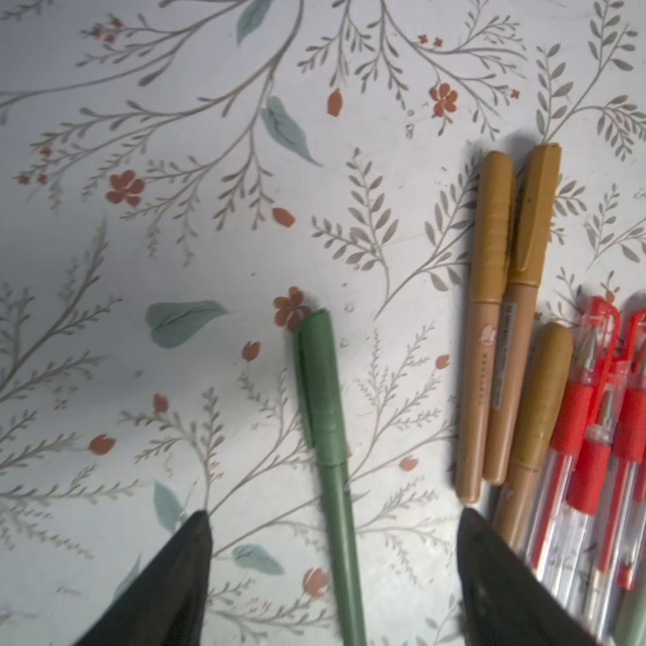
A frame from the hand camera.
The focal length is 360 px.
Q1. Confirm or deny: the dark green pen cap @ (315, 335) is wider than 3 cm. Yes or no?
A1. no

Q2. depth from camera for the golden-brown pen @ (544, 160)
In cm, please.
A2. 14.5 cm

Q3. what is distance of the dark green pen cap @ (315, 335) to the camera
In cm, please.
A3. 14.1 cm

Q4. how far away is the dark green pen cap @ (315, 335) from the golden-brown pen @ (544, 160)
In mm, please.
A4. 113 mm

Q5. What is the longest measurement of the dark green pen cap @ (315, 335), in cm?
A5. 5.6 cm

